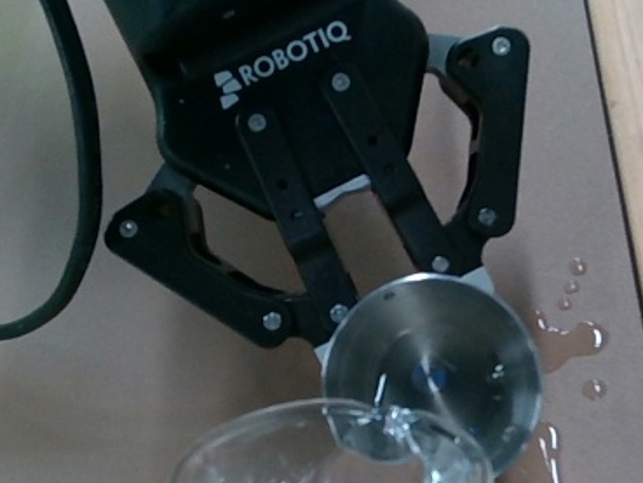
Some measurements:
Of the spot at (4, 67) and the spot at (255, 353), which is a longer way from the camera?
Looks like the spot at (4, 67).

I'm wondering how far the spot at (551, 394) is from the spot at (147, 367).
roughly 19.9 centimeters

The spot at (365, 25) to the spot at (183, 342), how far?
I get 20.5 centimeters.

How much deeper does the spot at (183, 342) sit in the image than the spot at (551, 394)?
by 9.1 centimeters

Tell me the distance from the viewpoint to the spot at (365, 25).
It's 18.9 centimeters away.

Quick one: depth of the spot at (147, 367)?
Approximately 34.6 centimeters.

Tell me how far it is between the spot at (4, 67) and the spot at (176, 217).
Around 39.9 centimeters.

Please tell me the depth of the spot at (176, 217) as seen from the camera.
Looks like 19.5 centimeters.

